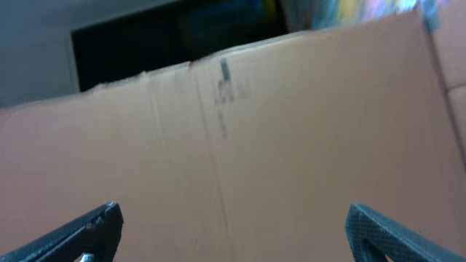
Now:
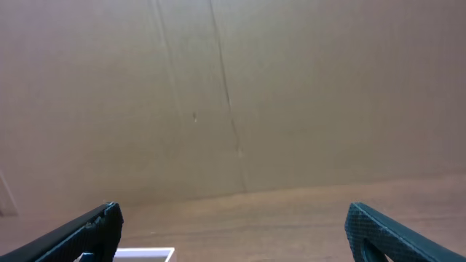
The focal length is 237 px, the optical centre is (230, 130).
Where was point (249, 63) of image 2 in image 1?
[244, 198]
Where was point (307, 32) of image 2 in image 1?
[290, 172]
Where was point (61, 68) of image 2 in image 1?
[73, 202]
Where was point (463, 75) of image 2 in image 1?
[417, 205]
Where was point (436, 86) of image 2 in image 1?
[400, 214]
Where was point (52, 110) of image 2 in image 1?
hidden
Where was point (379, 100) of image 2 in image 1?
hidden
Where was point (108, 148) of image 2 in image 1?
out of view
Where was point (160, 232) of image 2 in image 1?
out of view
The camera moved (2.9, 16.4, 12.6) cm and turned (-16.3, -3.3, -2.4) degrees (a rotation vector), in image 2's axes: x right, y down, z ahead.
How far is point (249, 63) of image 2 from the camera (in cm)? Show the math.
Same point in image 1: (244, 198)
Lens distortion: small
Corrected for the turn = (244, 198) rotated by (16.3, 3.3, 2.4) degrees = (256, 130)
Shift in y = 130 - 63 = 67 px
Pixels from centre = 130 - 130 = 0 px
Depth = (focal length * move down - pixels from centre * move ahead) / shift = (237 * 16.4 - 0 * 12.6) / 67 = (3886.8 - 0) / 67 = 3886.8 / 67 = 58.0 cm
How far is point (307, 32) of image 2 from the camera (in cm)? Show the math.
Same point in image 1: (290, 172)
Lens distortion: small
Corrected for the turn = (290, 172) rotated by (16.3, 3.3, 2.4) degrees = (304, 107)
Shift in y = 107 - 32 = 75 px
Pixels from centre = 107 - 130 = -23 px
Depth = (focal length * move down - pixels from centre * move ahead) / shift = (237 * 16.4 - (-23) * 12.6) / 75 = (3886.8 - (-289.8)) / 75 = 4176.6 / 75 = 55.7 cm
